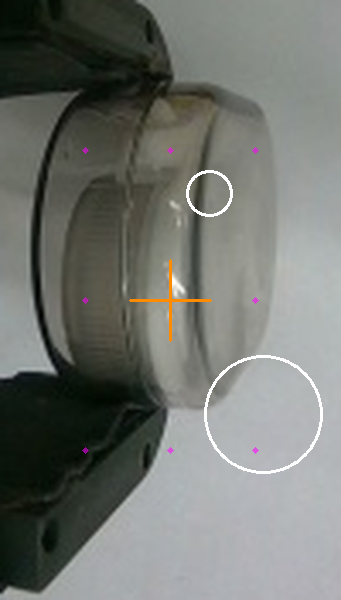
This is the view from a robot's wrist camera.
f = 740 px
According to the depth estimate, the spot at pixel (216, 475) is 18.5 centimeters from the camera.
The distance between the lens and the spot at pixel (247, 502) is 18.7 centimeters.
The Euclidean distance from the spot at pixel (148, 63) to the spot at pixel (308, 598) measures 14.5 centimeters.
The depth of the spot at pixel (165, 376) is 9.2 centimeters.
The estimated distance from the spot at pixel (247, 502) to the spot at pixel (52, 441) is 10.8 centimeters.
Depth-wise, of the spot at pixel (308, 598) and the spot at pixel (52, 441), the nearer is the spot at pixel (52, 441).
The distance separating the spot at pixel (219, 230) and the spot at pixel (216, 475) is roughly 10.7 centimeters.
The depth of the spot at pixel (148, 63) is 9.6 centimeters.
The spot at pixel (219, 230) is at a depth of 9.0 centimeters.
